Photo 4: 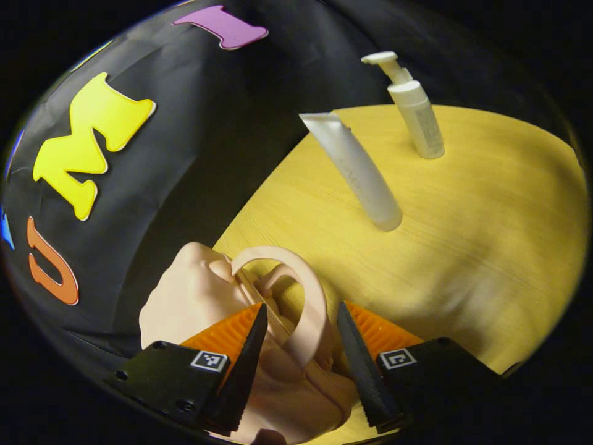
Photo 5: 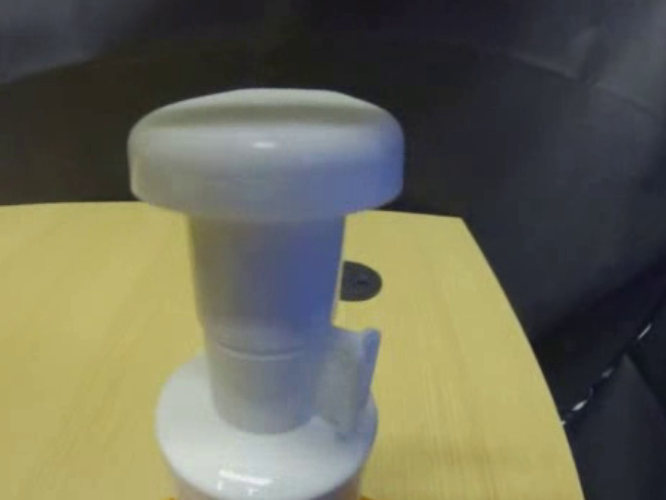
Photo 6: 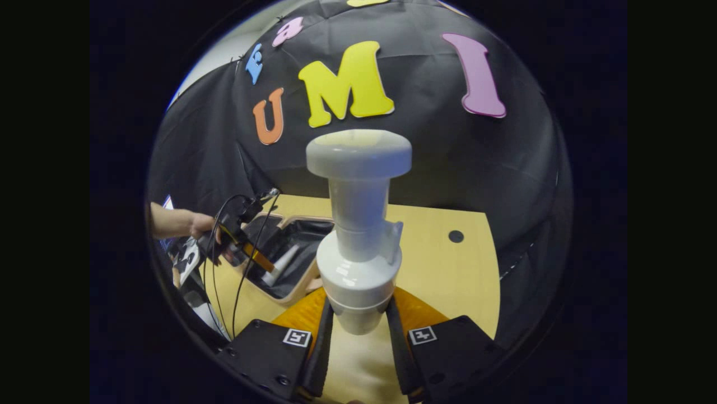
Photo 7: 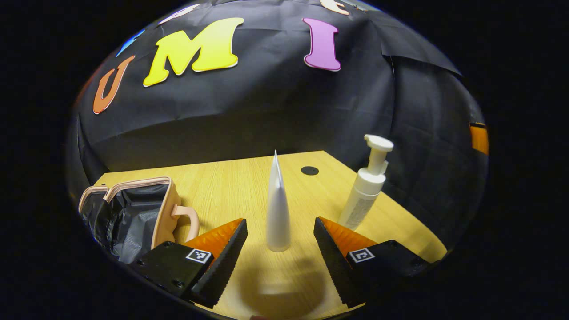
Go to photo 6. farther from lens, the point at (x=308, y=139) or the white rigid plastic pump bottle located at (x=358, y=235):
the point at (x=308, y=139)
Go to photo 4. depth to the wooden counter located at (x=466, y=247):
0.151 metres
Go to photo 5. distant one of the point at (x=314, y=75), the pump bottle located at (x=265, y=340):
the point at (x=314, y=75)
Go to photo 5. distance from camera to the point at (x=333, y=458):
0.082 metres
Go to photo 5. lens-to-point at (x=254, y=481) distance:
0.076 metres
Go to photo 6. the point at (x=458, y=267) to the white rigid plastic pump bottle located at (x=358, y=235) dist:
0.479 metres
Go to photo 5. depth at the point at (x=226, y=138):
0.056 metres
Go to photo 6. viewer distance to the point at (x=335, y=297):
0.093 metres
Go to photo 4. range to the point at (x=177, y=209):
0.399 metres
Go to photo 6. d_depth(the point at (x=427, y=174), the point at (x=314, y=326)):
0.509 metres
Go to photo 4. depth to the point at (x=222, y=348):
0.074 metres
